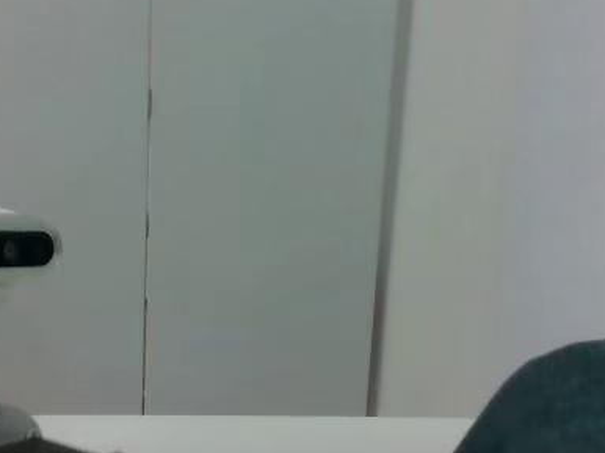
<question>The spot at pixel (340, 11): less than 0.85 m from camera?</question>
<answer>Nope</answer>
<question>Can you tell how far the spot at pixel (3, 3) is from the camera?</question>
<answer>1.30 m</answer>
<question>Say the depth of the spot at pixel (234, 372).</question>
<answer>1.50 m</answer>
<question>Is the spot at pixel (303, 264) in excess of 0.6 m from the lens?</question>
<answer>Yep</answer>
